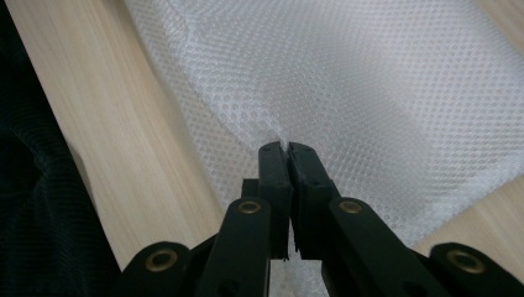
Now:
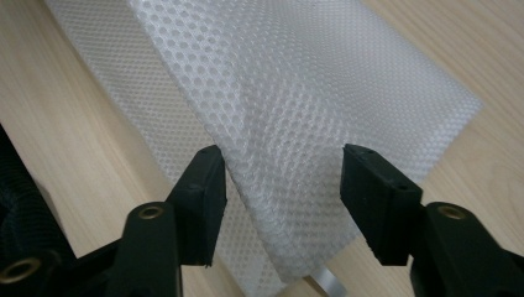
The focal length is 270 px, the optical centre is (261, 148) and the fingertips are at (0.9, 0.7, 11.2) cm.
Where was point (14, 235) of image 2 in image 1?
[45, 200]
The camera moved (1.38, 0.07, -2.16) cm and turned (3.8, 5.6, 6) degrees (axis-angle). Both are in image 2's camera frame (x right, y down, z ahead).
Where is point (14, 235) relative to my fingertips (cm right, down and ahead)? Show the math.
Same point in image 1: (45, 200)
Lens distortion: small
With the camera's turn undone = (45, 200) rotated by (-3.8, -5.6, -6) degrees = (2, 251)
Disparity in y = 251 - 235 = 16 px
Pixels from centre = 251 - 148 = 103 px
Depth = (focal length * move down - pixels from centre * move ahead) / disparity = (270 * 0.07 - 103 * (-2.16)) / 16 = (18.9 - (-222.48)) / 16 = 241.38 / 16 = 15.1 cm
Right of the camera ~ -14.0 cm
Down from the camera ~ 4.9 cm
Offset = (right, down, depth) - fingertips = (-14.0, 4.9, 15.1) - (0.9, 0.7, 11.2) = (-14.9, 4.2, 3.9) cm
Between the fingers? no
